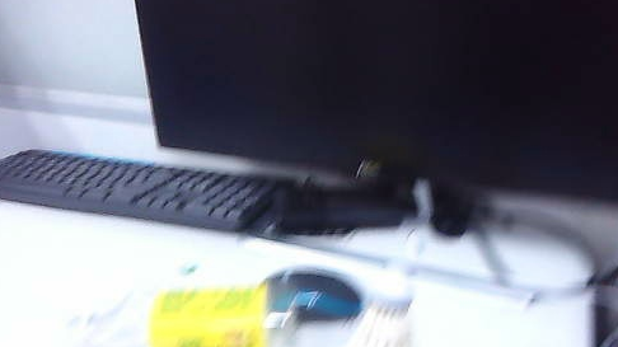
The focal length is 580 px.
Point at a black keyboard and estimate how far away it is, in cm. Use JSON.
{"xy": [205, 200], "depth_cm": 68.3}
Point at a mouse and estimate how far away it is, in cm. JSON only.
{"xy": [321, 295], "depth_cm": 49.3}
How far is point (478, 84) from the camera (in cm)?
51.4
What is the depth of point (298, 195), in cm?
67.3
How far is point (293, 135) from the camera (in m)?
0.611
